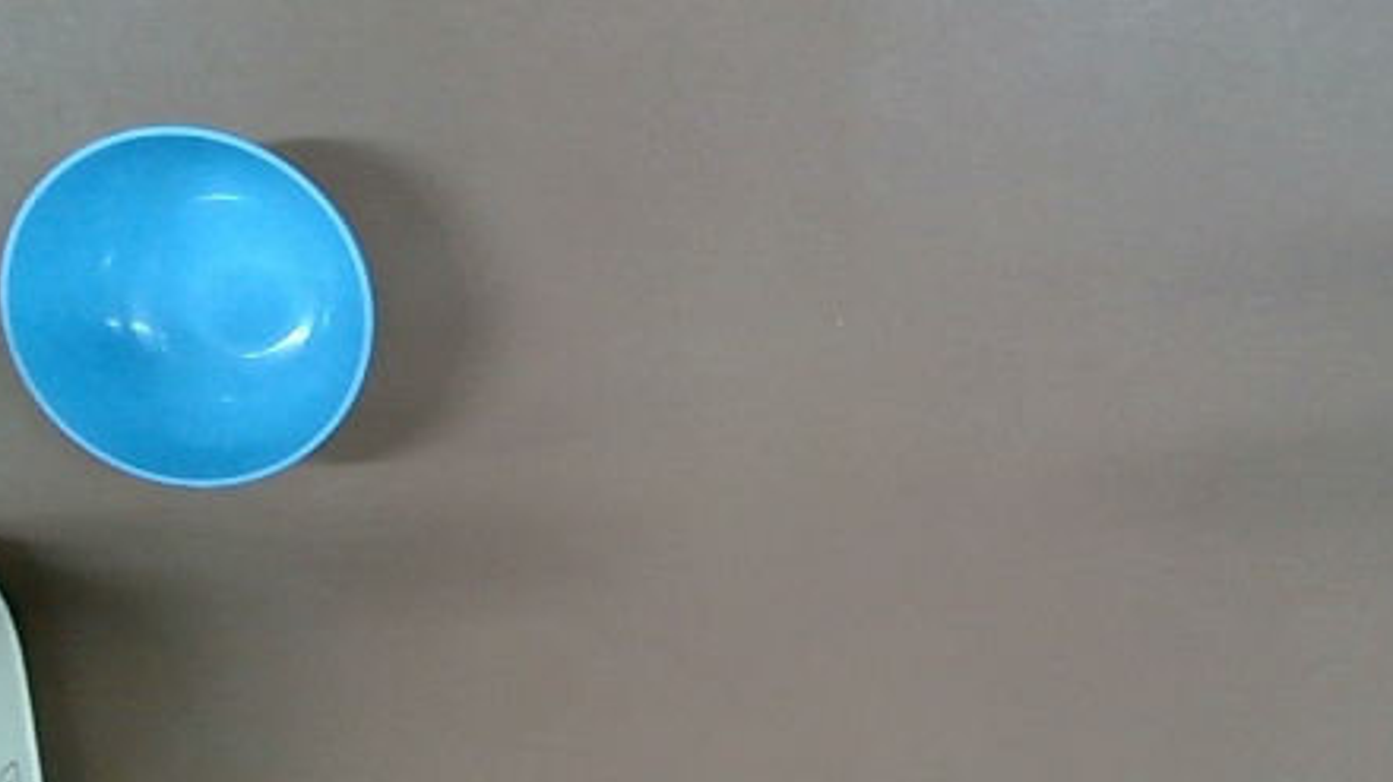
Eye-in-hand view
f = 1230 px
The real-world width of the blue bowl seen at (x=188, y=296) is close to 13 centimeters.
